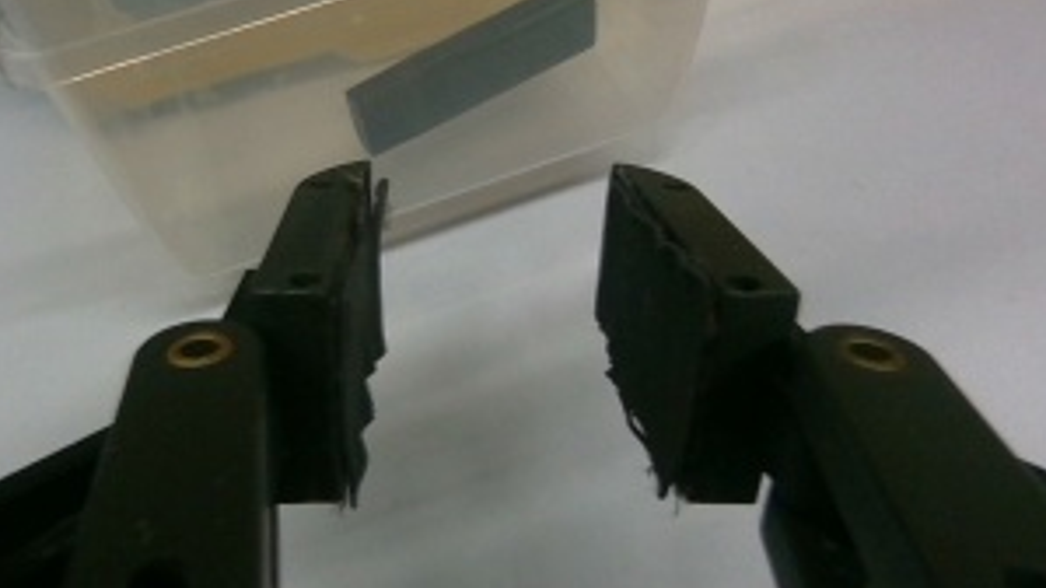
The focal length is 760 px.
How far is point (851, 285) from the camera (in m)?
0.164
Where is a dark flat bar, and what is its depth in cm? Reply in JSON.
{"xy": [474, 61], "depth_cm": 13.9}
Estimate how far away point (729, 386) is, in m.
0.077
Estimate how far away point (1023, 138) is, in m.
0.184
